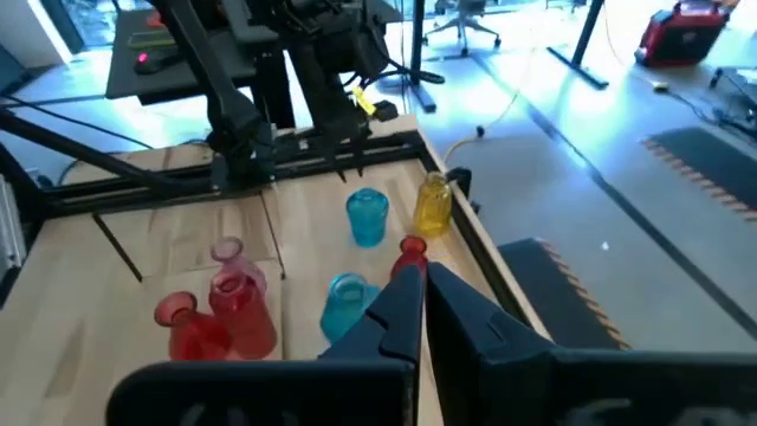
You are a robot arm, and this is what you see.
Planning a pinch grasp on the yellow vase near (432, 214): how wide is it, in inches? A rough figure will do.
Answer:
Somewhere near 2in.
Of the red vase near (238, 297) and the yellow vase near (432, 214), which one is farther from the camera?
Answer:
It would be the yellow vase.
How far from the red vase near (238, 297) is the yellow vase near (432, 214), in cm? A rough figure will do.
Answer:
About 35cm apart.
